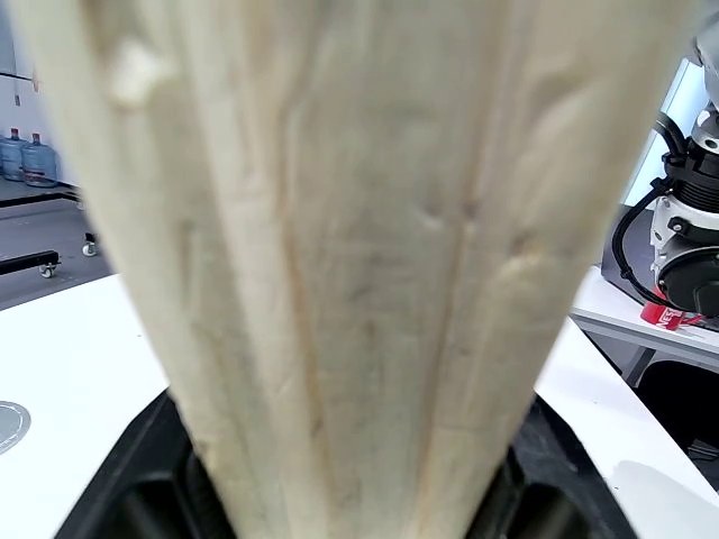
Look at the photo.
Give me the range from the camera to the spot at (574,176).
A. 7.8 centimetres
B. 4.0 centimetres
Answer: B. 4.0 centimetres
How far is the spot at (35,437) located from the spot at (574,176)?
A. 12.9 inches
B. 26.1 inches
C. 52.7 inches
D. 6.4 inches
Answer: A. 12.9 inches
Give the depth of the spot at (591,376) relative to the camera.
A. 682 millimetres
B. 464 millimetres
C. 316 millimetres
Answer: B. 464 millimetres
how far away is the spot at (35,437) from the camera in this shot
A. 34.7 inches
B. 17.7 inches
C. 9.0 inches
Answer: C. 9.0 inches
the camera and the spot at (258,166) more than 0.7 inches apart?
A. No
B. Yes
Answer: B. Yes
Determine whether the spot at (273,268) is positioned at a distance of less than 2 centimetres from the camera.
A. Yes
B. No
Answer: B. No
